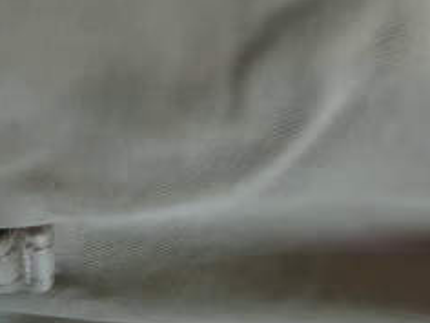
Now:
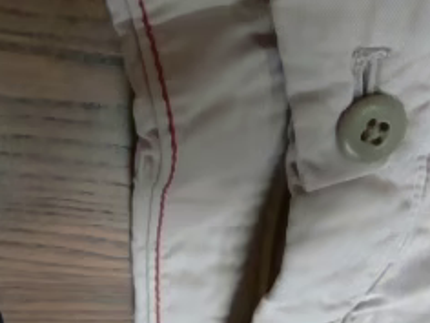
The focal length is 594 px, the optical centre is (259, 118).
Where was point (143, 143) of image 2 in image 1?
moved
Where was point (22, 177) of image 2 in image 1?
out of view
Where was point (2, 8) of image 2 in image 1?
out of view
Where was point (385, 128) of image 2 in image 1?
moved
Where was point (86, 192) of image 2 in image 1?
out of view
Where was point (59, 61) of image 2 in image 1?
out of view
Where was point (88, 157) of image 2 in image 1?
out of view
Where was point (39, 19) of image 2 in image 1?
out of view
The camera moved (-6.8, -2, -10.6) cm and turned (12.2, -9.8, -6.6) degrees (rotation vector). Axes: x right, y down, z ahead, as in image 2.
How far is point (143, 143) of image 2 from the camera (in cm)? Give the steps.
Match in image 1: it moved, so can't triangulate
Estimated depth ≈ 14.5 cm
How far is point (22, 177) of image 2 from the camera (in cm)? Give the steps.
Match in image 1: out of view, so can't triangulate
Estimated depth ≈ 14.3 cm
